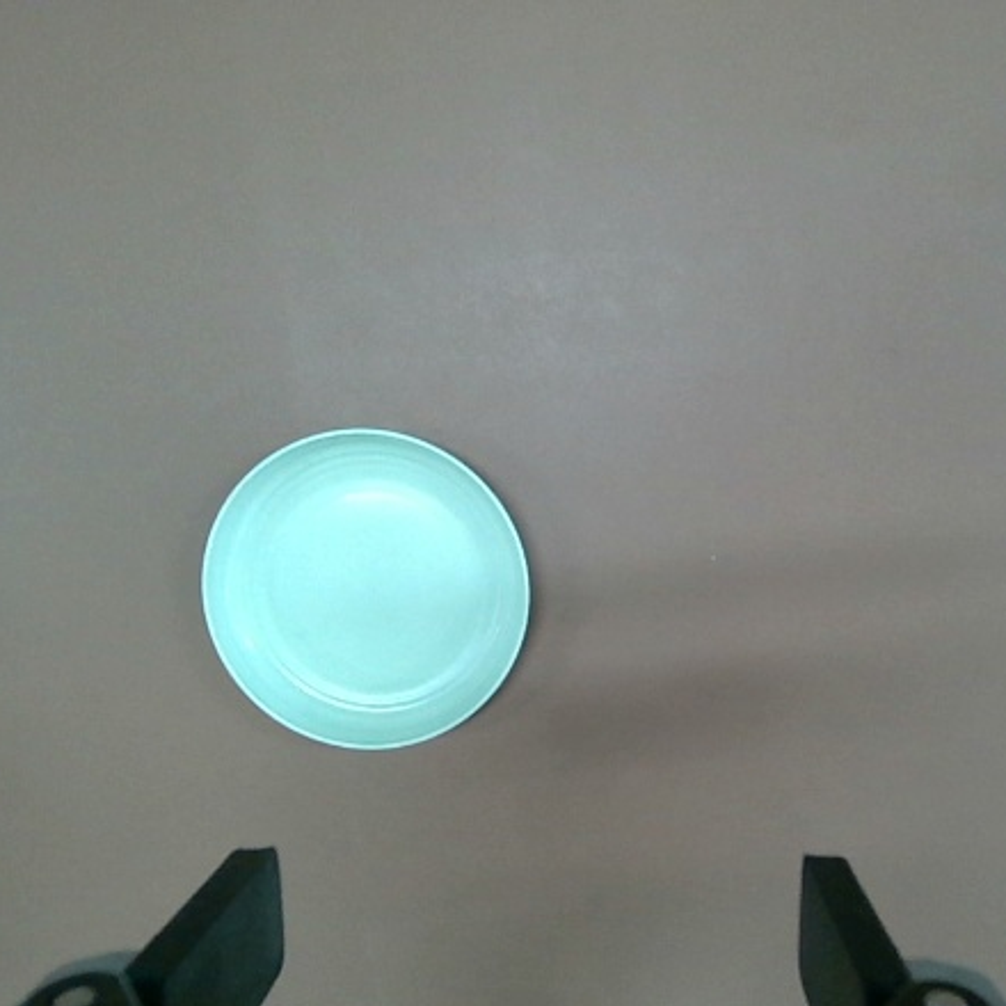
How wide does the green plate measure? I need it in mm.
201 millimeters
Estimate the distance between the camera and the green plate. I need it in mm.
560 millimeters
